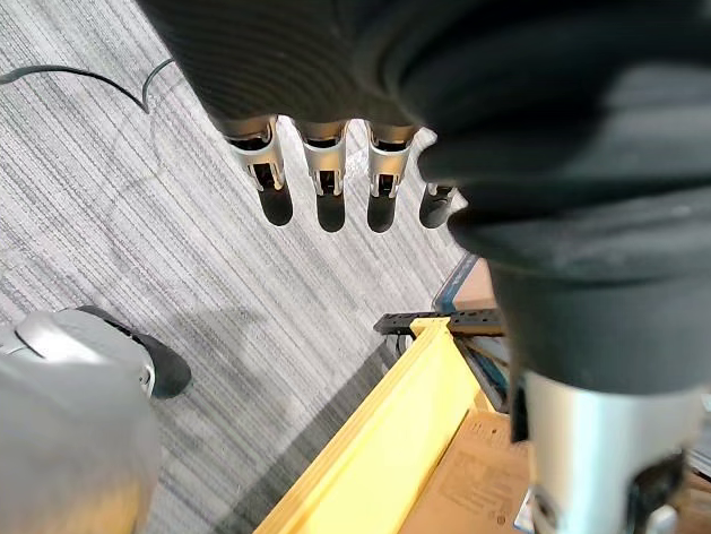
Prompt: Compute the depth of the cardboard box located at (469, 481) in camera coordinates. In centimeters, please. Just the number.
Response: 48.6

Prompt: Please estimate how far the cardboard box located at (469, 481) lies from the shelf located at (379, 448). In centimeters, please. Just the number.
Response: 14.1

Prompt: How do the point at (159, 29) and the shelf located at (379, 448) compare, which is closer to the camera?
Response: point at (159, 29)

Prompt: how far between the point at (85, 191) and the point at (283, 58)
In centimeters, please. Just the number.
Response: 59.3

Prompt: I want to know how far the point at (562, 509) is from the point at (258, 122). In centimeters, please. Just the number.
Response: 11.8

Prompt: Estimate the true distance between the point at (331, 275) and the point at (159, 29). In centimeters, please. Just the number.
Response: 64.2

Prompt: Identify whichever of the point at (562, 509) and the point at (85, 191) lies farther from the camera.
Response: point at (85, 191)

